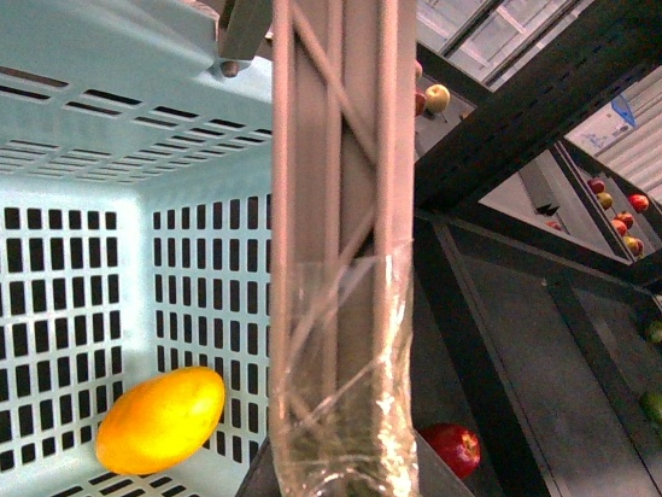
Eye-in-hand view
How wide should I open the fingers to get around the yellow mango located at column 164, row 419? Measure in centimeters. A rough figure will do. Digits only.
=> 6
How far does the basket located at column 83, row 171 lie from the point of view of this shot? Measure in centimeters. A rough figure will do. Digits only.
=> 29
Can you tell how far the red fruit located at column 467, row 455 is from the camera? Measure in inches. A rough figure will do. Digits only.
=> 27
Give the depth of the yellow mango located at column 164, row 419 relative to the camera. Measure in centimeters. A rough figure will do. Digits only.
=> 32
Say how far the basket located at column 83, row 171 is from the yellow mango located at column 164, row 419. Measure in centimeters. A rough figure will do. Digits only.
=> 17
